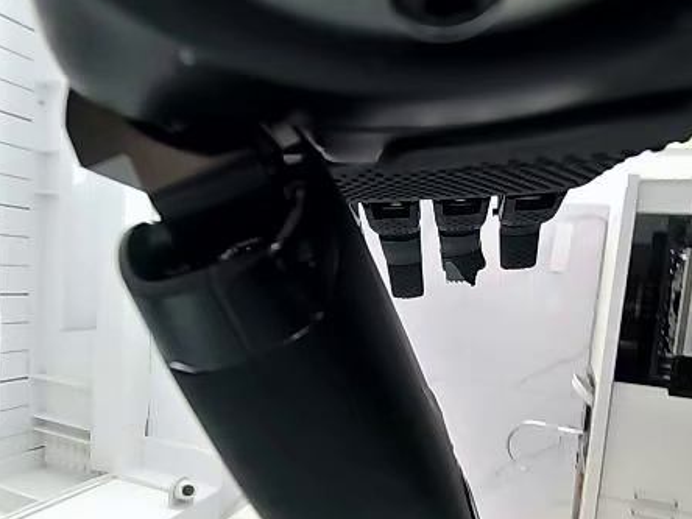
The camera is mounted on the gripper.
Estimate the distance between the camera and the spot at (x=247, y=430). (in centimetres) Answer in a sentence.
The spot at (x=247, y=430) appears at a camera distance of 6.7 cm.

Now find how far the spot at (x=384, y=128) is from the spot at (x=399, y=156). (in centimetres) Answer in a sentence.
The vector from the spot at (x=399, y=156) to the spot at (x=384, y=128) has a length of 0.5 cm.

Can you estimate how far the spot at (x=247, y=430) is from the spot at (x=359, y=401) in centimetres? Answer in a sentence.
The spot at (x=359, y=401) and the spot at (x=247, y=430) are 1.6 cm apart.

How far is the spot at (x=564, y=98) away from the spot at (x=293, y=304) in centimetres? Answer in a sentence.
The segment joining the spot at (x=564, y=98) and the spot at (x=293, y=304) has a length of 4.0 cm.

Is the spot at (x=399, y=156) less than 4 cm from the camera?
no

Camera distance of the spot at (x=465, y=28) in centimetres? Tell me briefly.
The depth of the spot at (x=465, y=28) is 4.9 cm.

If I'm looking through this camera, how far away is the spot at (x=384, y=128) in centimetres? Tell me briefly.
The camera depth at the spot at (x=384, y=128) is 5.8 cm.

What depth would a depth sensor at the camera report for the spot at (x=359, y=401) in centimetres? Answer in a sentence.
In this image, the depth of the spot at (x=359, y=401) is roughly 6.6 cm.

